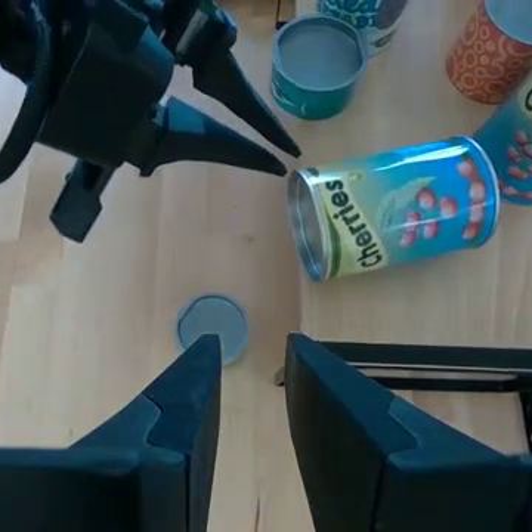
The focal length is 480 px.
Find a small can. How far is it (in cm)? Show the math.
Pixel: (396, 207)
Opposite edges: (383, 152), (406, 262)
Span in the image = sqrt((406 - 383)^2 + (262 - 152)^2) = 112 px
Real span ≈ 6.2 cm
Depth = focal length * real span / span in the image = 480 * 6.2 / 112 = 26.6 cm
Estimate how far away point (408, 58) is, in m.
0.357
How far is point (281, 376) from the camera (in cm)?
42.9
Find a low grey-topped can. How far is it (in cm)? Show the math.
Pixel: (321, 52)
Opposite edges: (273, 64), (362, 70)
Span in the image = sqrt((362 - 273)^2 + (70 - 64)^2) = 89 px
Real span ≈ 6.1 cm
Depth = focal length * real span / span in the image = 480 * 6.1 / 89 = 32.9 cm
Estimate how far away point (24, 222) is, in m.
0.494
